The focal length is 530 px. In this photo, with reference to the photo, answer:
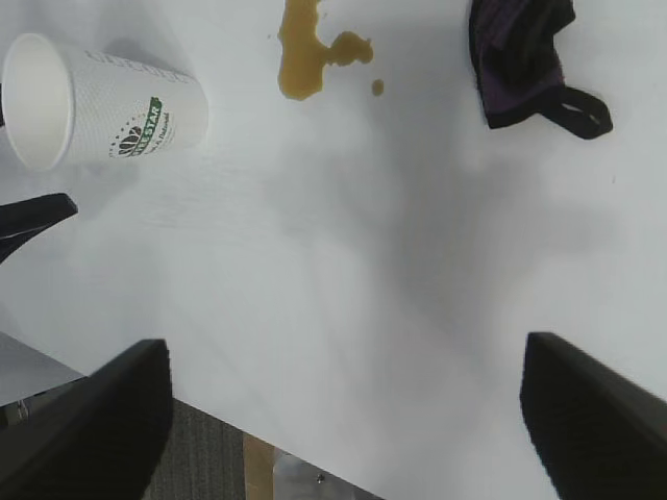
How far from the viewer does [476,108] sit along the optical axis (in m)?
0.289

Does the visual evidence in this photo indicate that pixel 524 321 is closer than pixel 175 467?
Yes

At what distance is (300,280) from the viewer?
14.70 inches

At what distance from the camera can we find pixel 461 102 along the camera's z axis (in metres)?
0.294

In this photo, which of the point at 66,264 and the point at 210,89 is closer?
the point at 210,89

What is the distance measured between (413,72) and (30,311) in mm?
508

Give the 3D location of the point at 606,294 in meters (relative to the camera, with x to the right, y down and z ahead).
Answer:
(0.132, 0.028, 0.264)

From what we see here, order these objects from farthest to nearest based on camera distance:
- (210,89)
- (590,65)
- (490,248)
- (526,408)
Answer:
1. (210,89)
2. (490,248)
3. (590,65)
4. (526,408)

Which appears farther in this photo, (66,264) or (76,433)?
(66,264)

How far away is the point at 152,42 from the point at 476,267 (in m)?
0.316

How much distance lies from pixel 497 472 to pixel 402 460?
0.201 ft

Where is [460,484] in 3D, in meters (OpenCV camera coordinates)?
(0.073, 0.147, 0.320)

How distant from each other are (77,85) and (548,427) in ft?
0.995

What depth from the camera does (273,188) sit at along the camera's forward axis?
37.8 centimetres

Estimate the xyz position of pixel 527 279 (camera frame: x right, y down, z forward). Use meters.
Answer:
(0.101, 0.022, 0.284)

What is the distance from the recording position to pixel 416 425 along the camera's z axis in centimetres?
33.3

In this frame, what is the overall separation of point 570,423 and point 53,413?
0.090m

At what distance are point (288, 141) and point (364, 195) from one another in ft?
0.233

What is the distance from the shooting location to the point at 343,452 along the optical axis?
36.8 centimetres

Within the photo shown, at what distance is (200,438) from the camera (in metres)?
1.775

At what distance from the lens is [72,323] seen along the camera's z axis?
0.549 meters

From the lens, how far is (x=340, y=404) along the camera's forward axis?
0.365 m

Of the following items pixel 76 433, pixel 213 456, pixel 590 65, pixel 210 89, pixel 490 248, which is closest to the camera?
pixel 76 433
